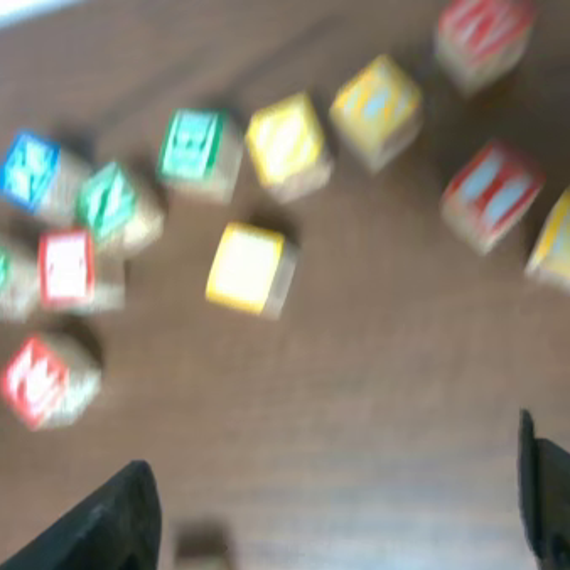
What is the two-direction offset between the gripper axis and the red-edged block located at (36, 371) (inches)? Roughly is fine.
The alignment correction needed for the red-edged block located at (36, 371) in the end effector's frame is 6 inches to the left and 3 inches down.
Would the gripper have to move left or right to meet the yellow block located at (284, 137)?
Hmm, left.
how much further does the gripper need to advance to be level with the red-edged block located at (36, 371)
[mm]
It's 157 millimetres.
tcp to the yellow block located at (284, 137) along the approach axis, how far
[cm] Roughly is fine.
Close to 19 centimetres.
